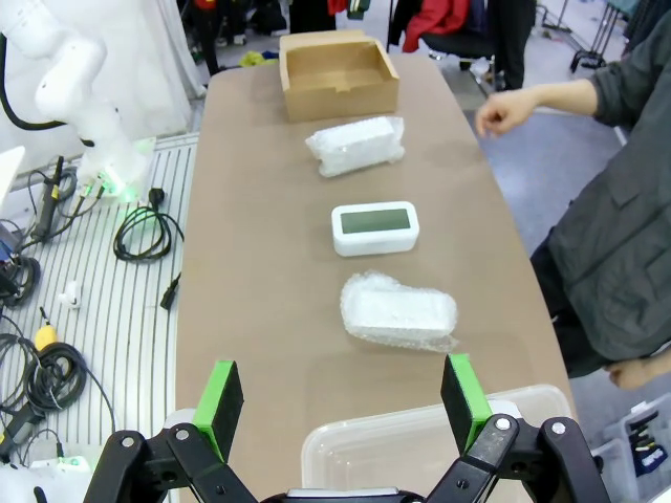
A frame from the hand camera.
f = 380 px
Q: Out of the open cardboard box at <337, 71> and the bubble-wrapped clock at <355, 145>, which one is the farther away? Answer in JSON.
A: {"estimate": "open cardboard box"}
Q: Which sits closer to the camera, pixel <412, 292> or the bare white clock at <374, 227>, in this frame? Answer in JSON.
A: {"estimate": "pixel <412, 292>"}
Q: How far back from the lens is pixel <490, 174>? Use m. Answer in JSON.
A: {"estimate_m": 0.709}
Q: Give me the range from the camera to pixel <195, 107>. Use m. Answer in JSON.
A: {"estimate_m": 2.190}
